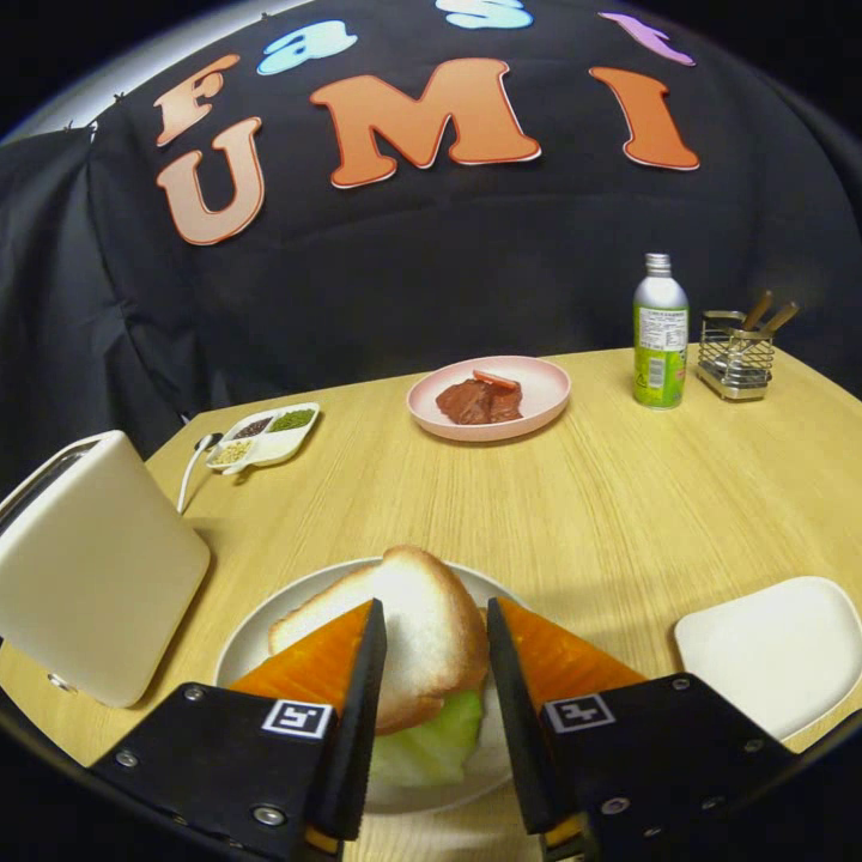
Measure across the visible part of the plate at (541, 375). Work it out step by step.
Actual size ~ 21.1 cm
Edges: (409, 408), (570, 388)
Apparent size = sqrt((570 - 409)**2 + (408 - 388)**2) = 162 px
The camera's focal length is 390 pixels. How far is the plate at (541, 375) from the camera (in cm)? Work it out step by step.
Depth = focal length * actual size / apparent size = 390 * 21.1 / 162 = 50.8 cm
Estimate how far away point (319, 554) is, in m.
0.316
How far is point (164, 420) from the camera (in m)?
0.865
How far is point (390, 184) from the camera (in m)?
0.542
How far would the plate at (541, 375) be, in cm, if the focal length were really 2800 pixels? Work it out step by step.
Depth = focal length * actual size / apparent size = 2800 * 21.1 / 162 = 364.7 cm
